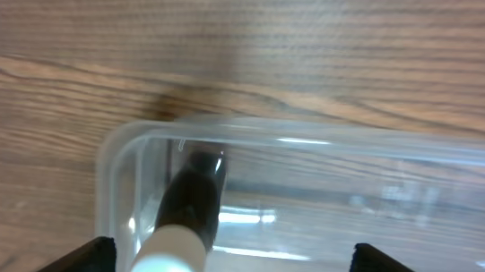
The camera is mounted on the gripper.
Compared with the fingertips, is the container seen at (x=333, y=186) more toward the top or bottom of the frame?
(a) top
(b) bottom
(a) top
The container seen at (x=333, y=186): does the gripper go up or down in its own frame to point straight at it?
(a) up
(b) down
(b) down
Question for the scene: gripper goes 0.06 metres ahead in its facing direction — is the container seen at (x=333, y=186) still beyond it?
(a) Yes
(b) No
(a) Yes
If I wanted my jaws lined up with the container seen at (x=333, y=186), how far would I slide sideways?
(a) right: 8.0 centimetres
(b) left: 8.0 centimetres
(a) right: 8.0 centimetres
